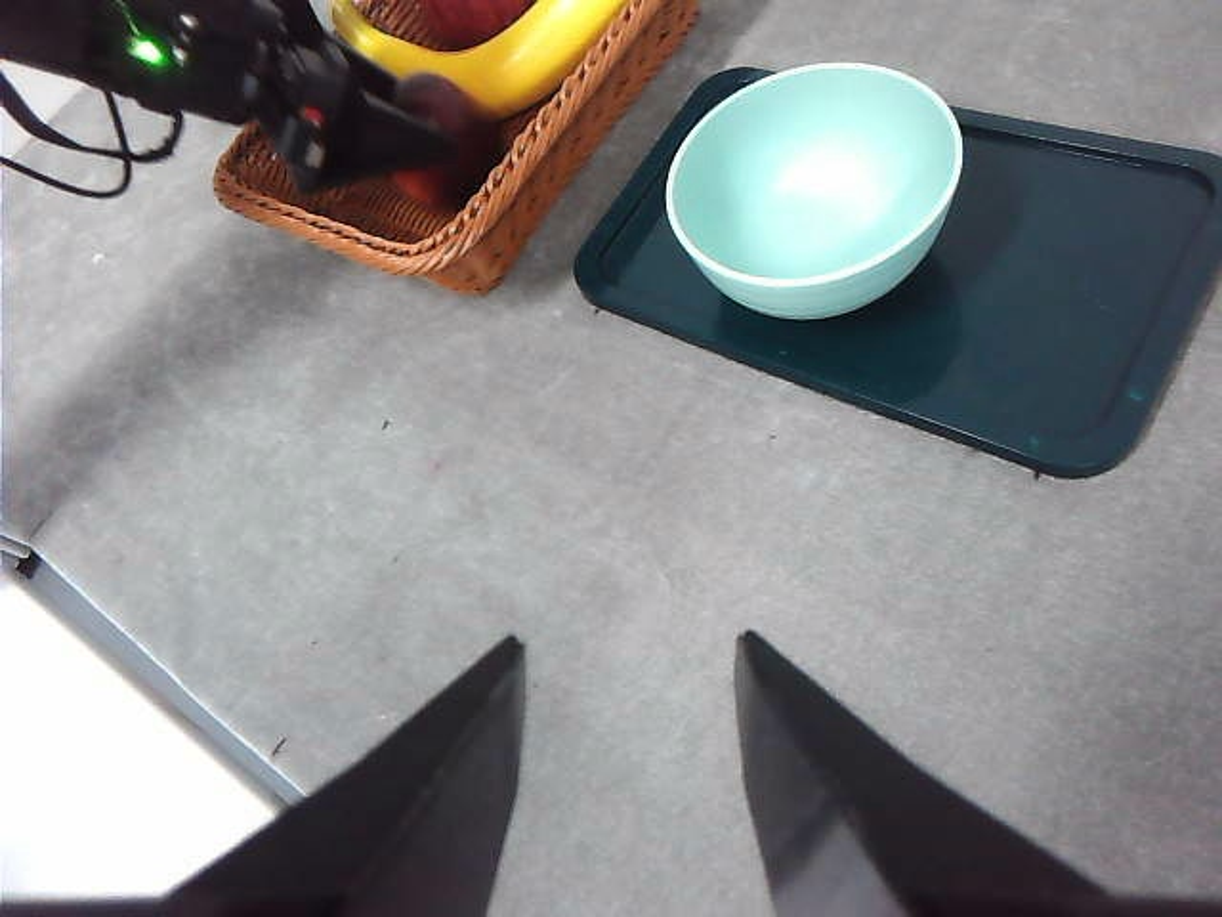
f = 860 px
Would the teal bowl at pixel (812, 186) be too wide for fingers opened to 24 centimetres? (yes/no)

No

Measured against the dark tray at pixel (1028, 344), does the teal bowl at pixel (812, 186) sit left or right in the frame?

Left

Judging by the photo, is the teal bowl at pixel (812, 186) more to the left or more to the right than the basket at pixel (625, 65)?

Right

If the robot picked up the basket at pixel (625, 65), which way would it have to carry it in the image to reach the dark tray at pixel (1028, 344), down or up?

Down

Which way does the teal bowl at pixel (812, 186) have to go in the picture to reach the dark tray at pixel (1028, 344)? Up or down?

Down

